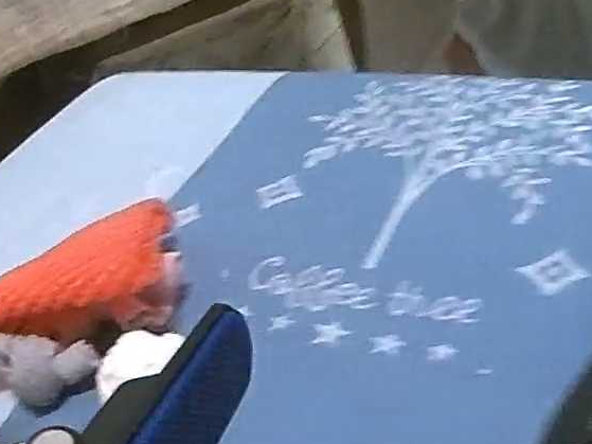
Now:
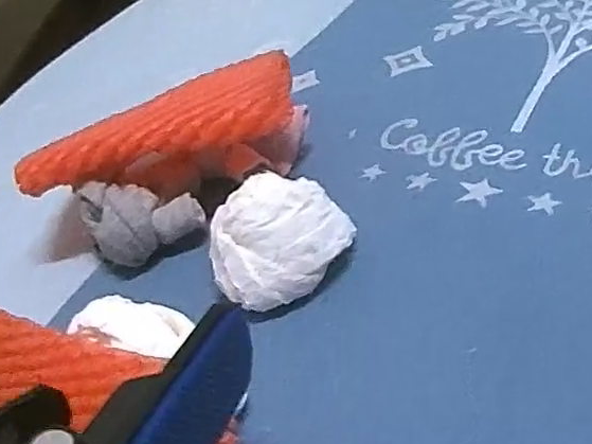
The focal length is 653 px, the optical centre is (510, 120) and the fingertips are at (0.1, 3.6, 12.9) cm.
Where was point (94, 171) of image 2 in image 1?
[0, 324]
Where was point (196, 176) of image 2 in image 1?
[90, 322]
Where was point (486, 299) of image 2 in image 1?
[330, 442]
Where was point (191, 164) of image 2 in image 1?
[82, 314]
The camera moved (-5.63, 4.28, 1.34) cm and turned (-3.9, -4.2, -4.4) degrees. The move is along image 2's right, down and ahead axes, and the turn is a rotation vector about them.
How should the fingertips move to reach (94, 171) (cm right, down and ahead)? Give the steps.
Same point in image 1: (0, 324)
Lens distortion: too large to triangulate
Estimated depth ≈ 25.1 cm
Right of the camera ≈ -18.8 cm
Down from the camera ≈ 2.3 cm
Offset = (right, down, depth) - fingertips = (-18.8, 2.3, 25.1) - (0.1, 3.6, 12.9) = (-18.9, -1.3, 12.2) cm
Would the fingertips close on that exact spot? no
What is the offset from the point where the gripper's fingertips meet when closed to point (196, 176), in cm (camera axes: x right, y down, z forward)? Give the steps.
Same point in image 1: (90, 322)
Lens distortion: too large to triangulate
Estimated depth ≈ 29.0 cm
Right of the camera ≈ -15.2 cm
Down from the camera ≈ 2.7 cm
Offset = (right, down, depth) - fingertips = (-15.2, 2.7, 29.0) - (0.1, 3.6, 12.9) = (-15.3, -0.9, 16.1) cm
Would the fingertips close on that exact spot? no
